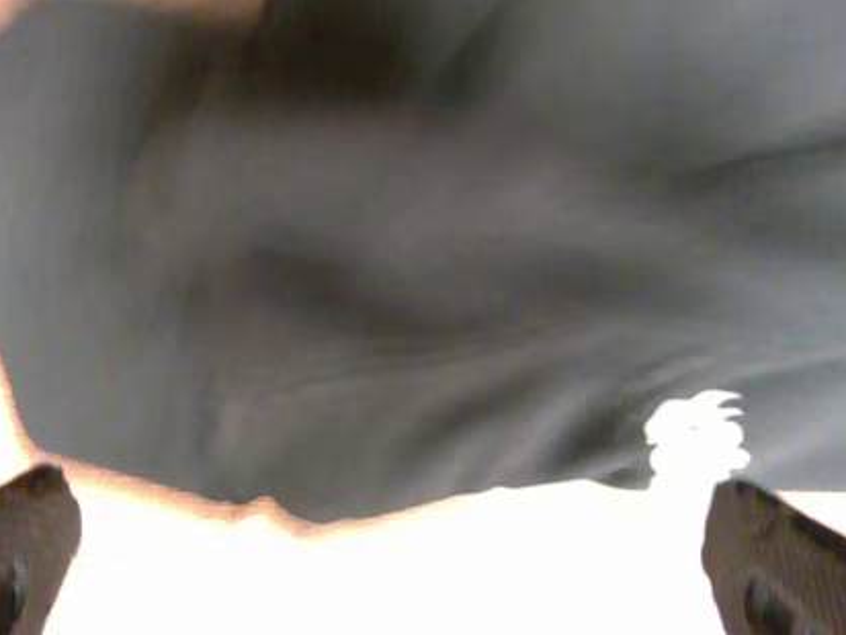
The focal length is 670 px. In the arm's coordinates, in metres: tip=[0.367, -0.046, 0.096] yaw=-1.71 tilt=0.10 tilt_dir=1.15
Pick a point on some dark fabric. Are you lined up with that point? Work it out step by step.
Dark fabric: pixel (601, 160)
Where the gripper would land: (424, 238)
Offset right in the picture ≈ 0.045 m
Offset up in the picture ≈ 0.024 m
Picture right, in the arm's axes = (cos(yaw), sin(yaw)) = (cos(-1.71), sin(-1.71)) = (-0.139, -0.990)
Picture up, in the arm's axes = (-sin(yaw), cos(yaw)) = (0.990, -0.139)
Move = offset right · picture right + offset up · picture up = 0.045 · (-0.139, -0.990) + 0.024 · (0.990, -0.139) = (0.018, -0.048) m
Goal = tip + move = (0.367, -0.046) + (0.018, -0.048) = (0.385, -0.094) m
Distance to move = √(0.018² + (-0.048)²) = 0.051 m
Lined up (within 0.02 m)? 0.051 ≥ 0.02, so no
